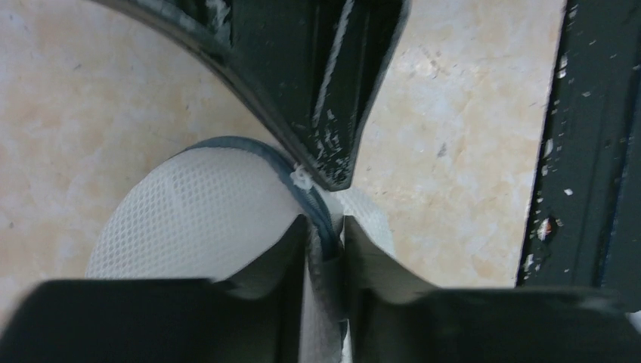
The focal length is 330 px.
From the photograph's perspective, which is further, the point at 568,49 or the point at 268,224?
the point at 568,49

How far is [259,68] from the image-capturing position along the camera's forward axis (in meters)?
0.101

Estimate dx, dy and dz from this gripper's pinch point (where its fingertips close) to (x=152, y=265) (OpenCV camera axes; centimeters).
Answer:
(-9.4, 2.6, 2.7)

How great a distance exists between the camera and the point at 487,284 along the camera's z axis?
10.43 inches

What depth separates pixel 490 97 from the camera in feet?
0.835

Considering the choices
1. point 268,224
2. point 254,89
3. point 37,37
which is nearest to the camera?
point 254,89

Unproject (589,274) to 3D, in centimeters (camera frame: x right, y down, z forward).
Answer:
(21.7, 7.6, 26.5)

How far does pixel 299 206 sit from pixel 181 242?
0.070m

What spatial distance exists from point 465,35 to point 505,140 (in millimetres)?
88

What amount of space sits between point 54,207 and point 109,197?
4.2cm

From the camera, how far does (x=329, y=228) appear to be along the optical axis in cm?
13.6

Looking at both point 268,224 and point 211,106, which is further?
point 211,106

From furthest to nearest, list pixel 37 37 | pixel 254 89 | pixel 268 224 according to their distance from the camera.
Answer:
pixel 37 37 → pixel 268 224 → pixel 254 89

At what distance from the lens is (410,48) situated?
250mm

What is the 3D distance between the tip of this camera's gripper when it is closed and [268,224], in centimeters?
3.3

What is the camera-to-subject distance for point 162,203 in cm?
18.2

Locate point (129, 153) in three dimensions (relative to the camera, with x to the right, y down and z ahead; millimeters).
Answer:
(-149, -21, 246)

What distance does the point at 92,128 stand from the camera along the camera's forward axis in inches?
9.58

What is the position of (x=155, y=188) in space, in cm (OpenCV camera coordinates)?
(-9.8, 0.4, 18.6)

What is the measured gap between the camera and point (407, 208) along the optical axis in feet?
0.846

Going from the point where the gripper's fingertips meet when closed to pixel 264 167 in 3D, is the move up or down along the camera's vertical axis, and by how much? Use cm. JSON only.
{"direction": "up", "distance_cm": 2.7}

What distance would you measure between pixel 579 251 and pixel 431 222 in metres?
0.125

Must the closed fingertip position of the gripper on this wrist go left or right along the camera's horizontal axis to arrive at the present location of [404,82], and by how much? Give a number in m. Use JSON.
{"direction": "right", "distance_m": 0.060}

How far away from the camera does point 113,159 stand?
0.246 meters

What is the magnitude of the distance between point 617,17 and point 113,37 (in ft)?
1.260

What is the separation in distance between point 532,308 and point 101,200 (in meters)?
0.288
